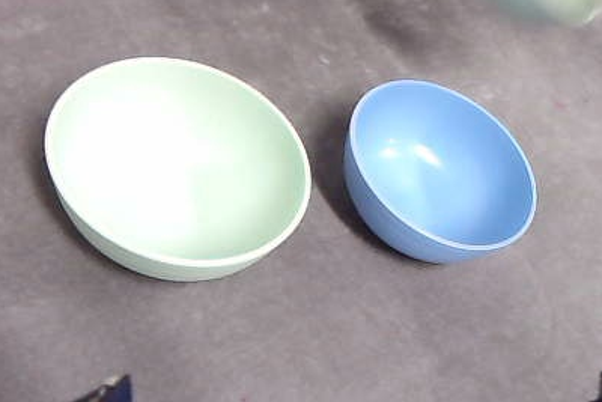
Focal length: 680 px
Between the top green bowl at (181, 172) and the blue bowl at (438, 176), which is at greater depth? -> The blue bowl lies farther out.
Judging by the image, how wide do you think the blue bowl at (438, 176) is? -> Something like 129 millimetres.
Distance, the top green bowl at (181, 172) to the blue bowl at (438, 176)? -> Close to 184 millimetres.
